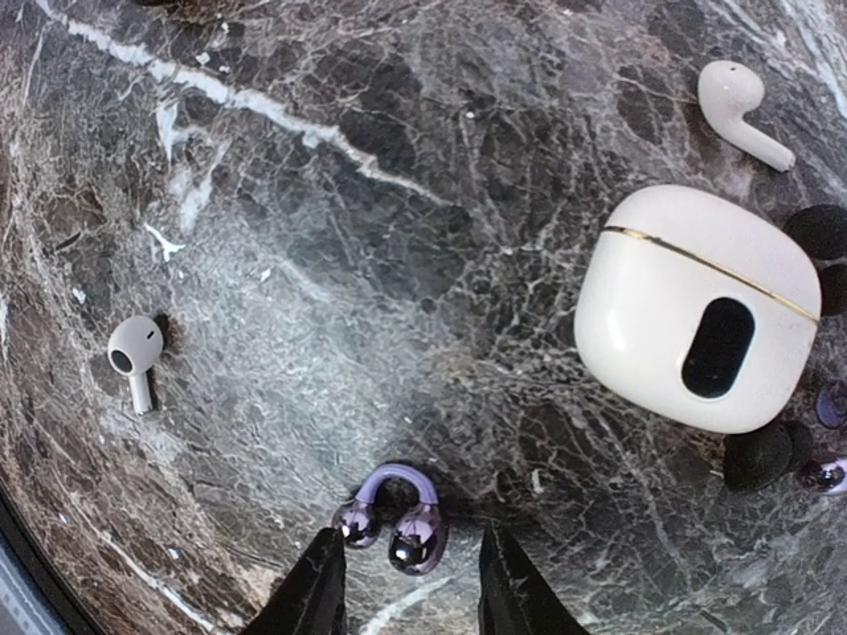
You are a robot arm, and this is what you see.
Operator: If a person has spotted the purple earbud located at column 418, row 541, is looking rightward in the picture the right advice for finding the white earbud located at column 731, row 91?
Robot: Yes.
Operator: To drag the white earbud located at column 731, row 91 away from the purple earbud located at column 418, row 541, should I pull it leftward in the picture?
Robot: No.
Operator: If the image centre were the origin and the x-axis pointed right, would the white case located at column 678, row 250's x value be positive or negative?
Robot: Positive.
